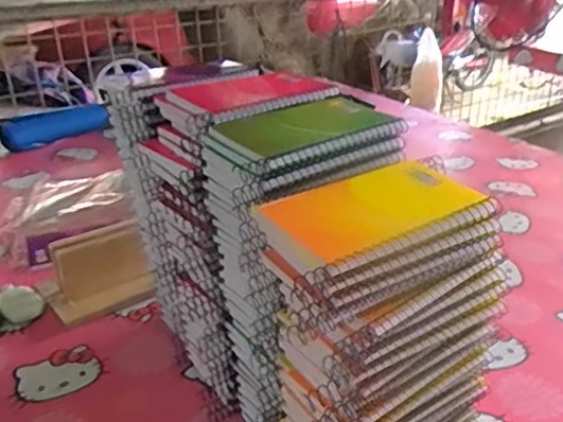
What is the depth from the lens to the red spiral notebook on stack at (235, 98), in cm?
55.5
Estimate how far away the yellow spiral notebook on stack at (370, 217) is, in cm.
38.4
